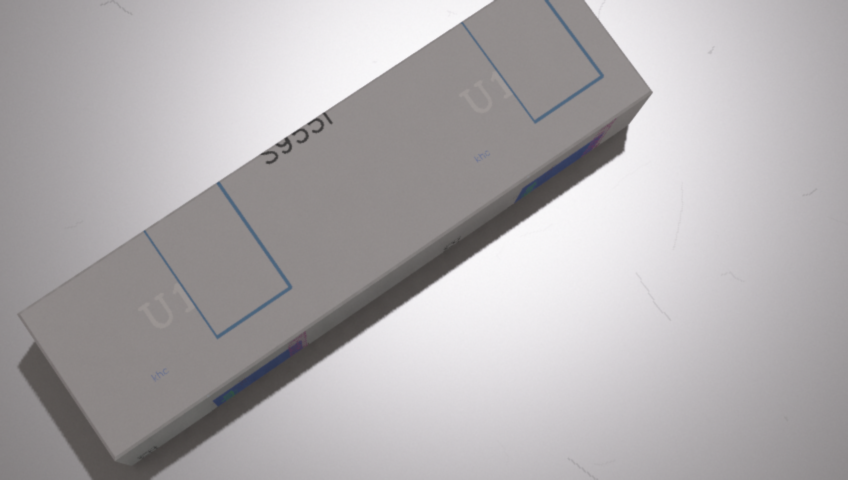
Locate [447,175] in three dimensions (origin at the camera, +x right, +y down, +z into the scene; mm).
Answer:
(7, -19, 421)

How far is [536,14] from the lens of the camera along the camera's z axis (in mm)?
432

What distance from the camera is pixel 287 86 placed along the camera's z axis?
1.512 ft

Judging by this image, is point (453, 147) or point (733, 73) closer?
point (453, 147)

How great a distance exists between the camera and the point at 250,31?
0.463m

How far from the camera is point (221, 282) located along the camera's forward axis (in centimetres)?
41.1

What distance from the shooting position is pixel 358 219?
1.368ft

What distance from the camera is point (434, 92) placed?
425 mm

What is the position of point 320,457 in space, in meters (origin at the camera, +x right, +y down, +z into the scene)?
(-0.031, 0.065, 0.440)

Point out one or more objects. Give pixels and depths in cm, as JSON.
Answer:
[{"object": "box", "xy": [331, 218], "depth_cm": 41.6}]

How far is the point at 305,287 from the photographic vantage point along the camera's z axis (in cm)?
41.2

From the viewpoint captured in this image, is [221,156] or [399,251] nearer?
[399,251]

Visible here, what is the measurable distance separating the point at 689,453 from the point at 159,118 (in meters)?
0.193

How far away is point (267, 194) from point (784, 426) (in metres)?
0.173

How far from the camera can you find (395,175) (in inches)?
16.54

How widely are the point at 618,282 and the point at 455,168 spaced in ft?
0.230

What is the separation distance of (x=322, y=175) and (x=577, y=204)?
8.7cm
